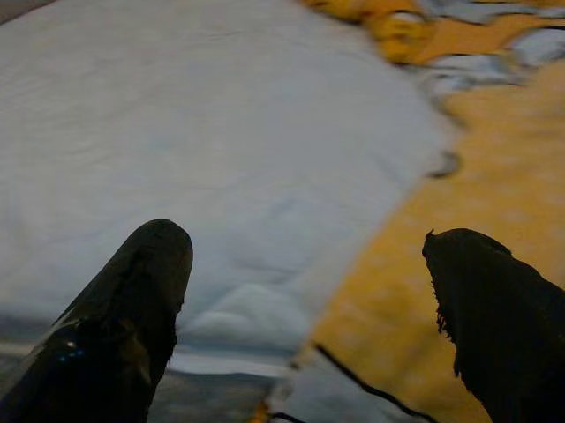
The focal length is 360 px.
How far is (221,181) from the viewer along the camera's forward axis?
0.373m

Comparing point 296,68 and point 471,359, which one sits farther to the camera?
point 296,68

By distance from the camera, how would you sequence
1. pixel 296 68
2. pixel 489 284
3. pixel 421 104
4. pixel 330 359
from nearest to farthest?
pixel 489 284
pixel 330 359
pixel 421 104
pixel 296 68

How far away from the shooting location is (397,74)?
1.703ft

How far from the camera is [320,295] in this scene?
29.3 cm

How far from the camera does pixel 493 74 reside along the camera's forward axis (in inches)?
16.74

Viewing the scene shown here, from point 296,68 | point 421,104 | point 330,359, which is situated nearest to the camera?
point 330,359

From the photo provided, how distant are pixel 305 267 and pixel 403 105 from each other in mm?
268

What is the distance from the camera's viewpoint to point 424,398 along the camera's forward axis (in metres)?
0.272

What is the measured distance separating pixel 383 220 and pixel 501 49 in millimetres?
337

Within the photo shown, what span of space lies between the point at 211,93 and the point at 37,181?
250mm

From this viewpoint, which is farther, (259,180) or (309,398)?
(259,180)

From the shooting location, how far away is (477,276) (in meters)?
0.080

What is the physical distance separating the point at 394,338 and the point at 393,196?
12.4cm

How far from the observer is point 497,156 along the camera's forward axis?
30.6 cm

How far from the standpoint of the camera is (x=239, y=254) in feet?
1.040

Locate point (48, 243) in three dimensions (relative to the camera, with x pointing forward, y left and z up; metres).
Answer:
(0.342, 0.225, -0.033)

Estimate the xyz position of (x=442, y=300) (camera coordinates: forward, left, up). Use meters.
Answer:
(0.098, -0.043, -0.025)

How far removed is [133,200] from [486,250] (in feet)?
1.130

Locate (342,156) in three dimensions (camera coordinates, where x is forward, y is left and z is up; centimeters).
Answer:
(38.5, -6.3, 5.7)

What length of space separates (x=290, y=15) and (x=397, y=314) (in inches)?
28.76

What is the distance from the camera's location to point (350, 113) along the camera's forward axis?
0.449 m

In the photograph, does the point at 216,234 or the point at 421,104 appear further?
the point at 421,104
